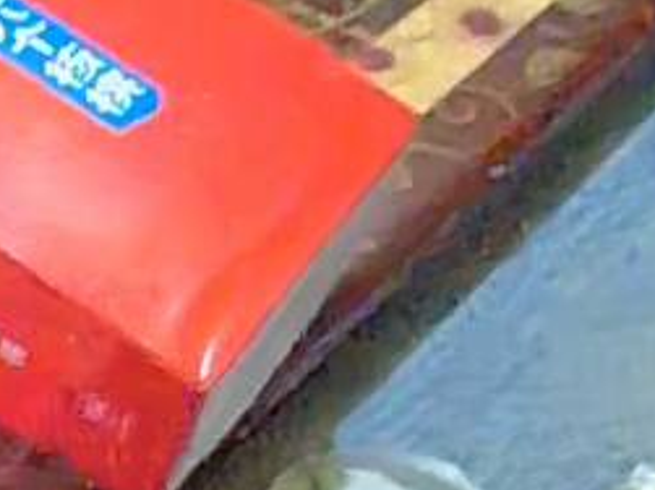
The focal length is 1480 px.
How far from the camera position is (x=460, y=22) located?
1078 mm

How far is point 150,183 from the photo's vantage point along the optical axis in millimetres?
751

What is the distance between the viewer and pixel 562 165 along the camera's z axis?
3.695 feet

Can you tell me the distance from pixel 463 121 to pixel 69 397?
0.42 meters

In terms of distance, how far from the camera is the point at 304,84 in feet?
2.72

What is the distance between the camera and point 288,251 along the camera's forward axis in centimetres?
75.6

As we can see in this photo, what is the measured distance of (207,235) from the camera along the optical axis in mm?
748

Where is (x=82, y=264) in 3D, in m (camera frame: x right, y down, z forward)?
(-0.121, 0.010, 0.723)

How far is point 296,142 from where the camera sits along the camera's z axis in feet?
2.59

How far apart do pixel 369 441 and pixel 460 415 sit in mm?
77

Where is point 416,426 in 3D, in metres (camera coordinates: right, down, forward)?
(0.055, 0.115, 0.955)

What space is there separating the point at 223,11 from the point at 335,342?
0.807 ft

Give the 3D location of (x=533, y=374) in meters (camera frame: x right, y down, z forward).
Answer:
(0.137, 0.087, 1.030)

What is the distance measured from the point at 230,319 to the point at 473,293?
0.36m

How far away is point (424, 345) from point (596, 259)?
0.550 ft

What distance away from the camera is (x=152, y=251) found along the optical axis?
2.418ft

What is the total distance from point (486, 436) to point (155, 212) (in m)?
0.33

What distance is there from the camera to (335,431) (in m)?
0.93
